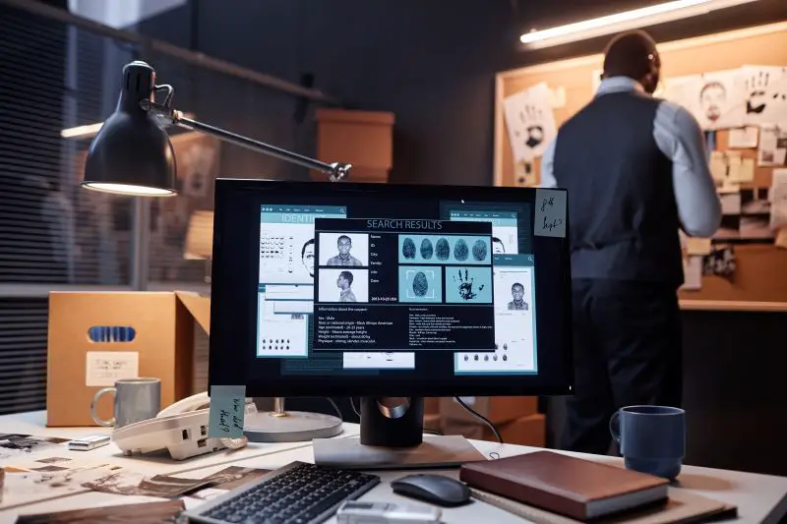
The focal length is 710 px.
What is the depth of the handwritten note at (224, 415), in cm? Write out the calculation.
Edge pixels: (228, 385), (225, 438)
Actual size: about 7.9 cm
Size in the image = sqrt((228 - 225)^2 + (438 - 385)^2) = 53 px
Distance = focal length * actual size / size in the image = 710 * 7.9 / 53 = 105.8 cm
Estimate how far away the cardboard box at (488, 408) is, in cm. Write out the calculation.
Edge pixels: (438, 410), (537, 410)
Actual size: about 38.2 cm
Size in the image = 537 - 438 = 99 px
Distance = focal length * actual size / size in the image = 710 * 38.2 / 99 = 274.0 cm
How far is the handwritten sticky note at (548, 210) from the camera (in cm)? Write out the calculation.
Edge pixels: (550, 189), (550, 237)
Actual size: about 7.8 cm
Size in the image = 237 - 189 = 48 px
Distance = focal length * actual size / size in the image = 710 * 7.8 / 48 = 115.4 cm
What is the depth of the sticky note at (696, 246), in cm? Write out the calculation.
Edge pixels: (685, 246), (711, 246)
Actual size: about 9.9 cm
Size in the image = 711 - 685 = 26 px
Distance = focal length * actual size / size in the image = 710 * 9.9 / 26 = 270.3 cm
